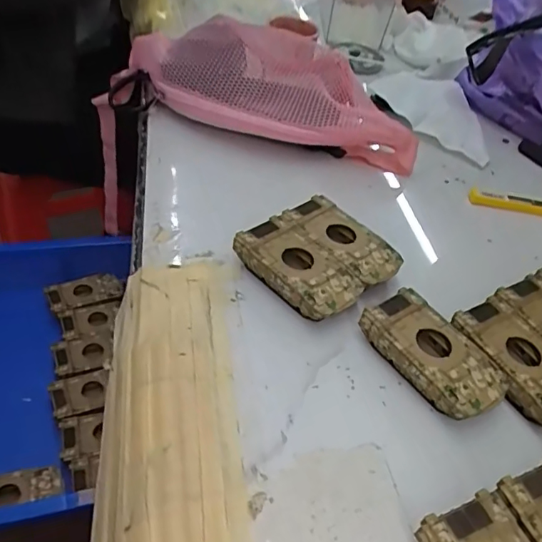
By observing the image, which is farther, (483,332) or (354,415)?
(483,332)

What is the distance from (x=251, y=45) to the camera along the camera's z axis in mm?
539

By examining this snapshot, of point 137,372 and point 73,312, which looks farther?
point 73,312

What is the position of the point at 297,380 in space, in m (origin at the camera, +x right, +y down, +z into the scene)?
(0.018, 0.072, 0.344)

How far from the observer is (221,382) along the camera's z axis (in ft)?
1.08

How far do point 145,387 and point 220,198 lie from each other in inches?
10.51

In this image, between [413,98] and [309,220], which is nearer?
[309,220]

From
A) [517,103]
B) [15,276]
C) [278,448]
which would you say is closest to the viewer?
[278,448]

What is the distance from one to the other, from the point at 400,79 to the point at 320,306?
0.45m

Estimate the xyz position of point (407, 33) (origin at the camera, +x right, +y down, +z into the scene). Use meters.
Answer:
(0.205, -0.357, 0.787)

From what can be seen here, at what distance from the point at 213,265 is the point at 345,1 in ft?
2.19

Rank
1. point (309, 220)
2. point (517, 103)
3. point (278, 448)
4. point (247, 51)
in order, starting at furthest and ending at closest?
point (517, 103)
point (247, 51)
point (309, 220)
point (278, 448)

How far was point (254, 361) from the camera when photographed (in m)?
0.35

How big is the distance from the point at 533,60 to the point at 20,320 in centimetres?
71.5

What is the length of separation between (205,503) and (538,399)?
0.707 ft

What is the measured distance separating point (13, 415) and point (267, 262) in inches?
21.60

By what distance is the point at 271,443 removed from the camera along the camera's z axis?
30.8 cm

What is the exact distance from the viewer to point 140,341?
1.120 feet

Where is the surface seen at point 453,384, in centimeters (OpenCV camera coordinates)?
(11.4, 7.1, 32.8)

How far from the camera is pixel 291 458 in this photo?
1.001 feet

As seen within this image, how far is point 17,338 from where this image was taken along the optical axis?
2.362 ft

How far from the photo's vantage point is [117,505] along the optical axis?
0.877ft

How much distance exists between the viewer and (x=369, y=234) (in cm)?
42.0
